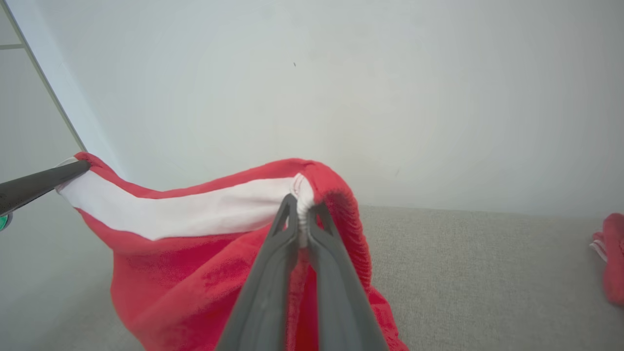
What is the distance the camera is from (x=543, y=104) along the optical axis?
0.348m

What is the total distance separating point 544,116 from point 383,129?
0.806ft

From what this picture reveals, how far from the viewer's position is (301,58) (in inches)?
18.71

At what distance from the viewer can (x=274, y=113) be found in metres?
0.554

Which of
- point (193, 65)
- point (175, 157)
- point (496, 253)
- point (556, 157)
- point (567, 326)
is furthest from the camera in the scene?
point (175, 157)

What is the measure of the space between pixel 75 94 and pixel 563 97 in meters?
1.247

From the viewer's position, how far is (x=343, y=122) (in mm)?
494

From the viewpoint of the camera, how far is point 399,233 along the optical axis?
34.8 centimetres

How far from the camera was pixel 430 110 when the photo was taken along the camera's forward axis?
0.418 m

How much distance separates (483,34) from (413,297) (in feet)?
1.276

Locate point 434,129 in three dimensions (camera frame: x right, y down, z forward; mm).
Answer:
(219, -115, 427)

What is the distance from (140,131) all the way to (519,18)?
99.8cm

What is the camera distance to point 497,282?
0.233 m

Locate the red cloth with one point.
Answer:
[195, 272]

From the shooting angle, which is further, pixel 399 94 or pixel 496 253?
pixel 399 94

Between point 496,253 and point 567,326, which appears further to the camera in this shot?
point 496,253

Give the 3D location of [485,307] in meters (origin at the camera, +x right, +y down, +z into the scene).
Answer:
(0.158, 0.104, 0.212)

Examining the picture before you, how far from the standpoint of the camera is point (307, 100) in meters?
0.506
